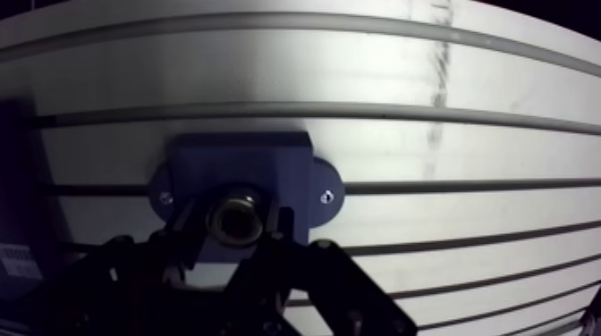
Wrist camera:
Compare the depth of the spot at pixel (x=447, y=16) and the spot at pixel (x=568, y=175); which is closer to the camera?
In this photo, of the spot at pixel (x=447, y=16) and the spot at pixel (x=568, y=175), the one closer to the camera is the spot at pixel (x=447, y=16).
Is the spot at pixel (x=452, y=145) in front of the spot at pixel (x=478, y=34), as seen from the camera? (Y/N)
N.
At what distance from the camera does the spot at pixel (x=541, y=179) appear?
The spot at pixel (x=541, y=179) appears at a camera distance of 223 millimeters.
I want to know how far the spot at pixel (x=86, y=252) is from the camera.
The spot at pixel (x=86, y=252) is at a depth of 223 millimeters.
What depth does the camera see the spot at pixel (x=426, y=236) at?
Relative to the camera, the spot at pixel (x=426, y=236) sits at a depth of 235 millimeters.
